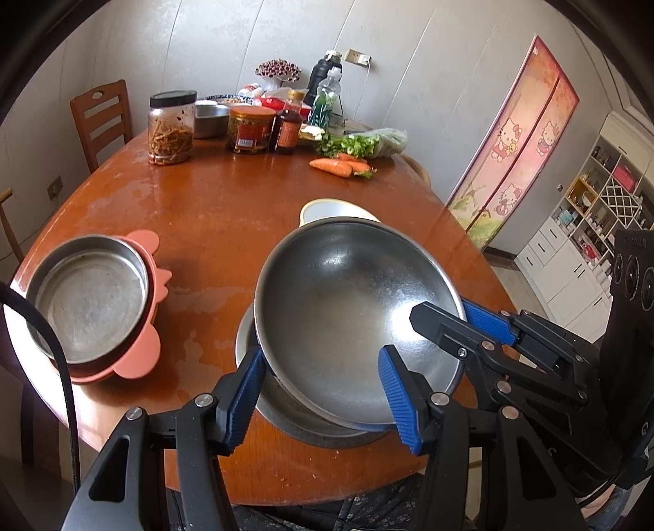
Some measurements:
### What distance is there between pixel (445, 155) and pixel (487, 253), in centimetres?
Approx. 147.3 centimetres

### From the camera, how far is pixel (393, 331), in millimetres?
Approx. 153 millimetres

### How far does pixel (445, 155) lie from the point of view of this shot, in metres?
Approx. 1.363 metres

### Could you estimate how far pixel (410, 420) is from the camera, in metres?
Approx. 0.071 metres

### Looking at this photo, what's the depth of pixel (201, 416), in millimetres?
Approx. 65 millimetres

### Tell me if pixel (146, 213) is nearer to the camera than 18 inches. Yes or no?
Yes

